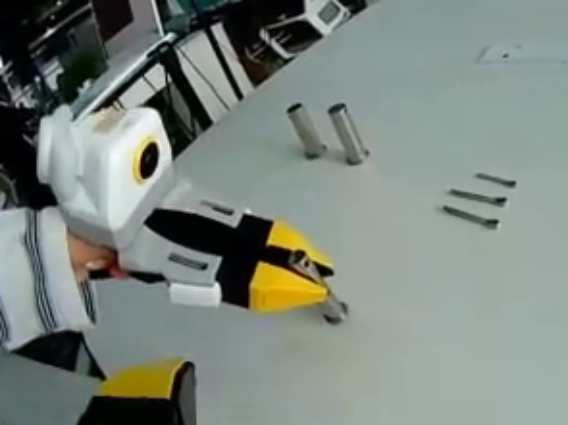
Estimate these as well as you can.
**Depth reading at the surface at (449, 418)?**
0.194 metres

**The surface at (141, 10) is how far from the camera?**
0.712 metres

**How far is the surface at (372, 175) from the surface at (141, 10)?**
0.615 metres

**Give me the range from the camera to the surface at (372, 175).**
0.395 metres

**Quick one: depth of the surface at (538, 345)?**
0.194 metres

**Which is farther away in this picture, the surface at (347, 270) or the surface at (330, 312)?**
The surface at (347, 270)

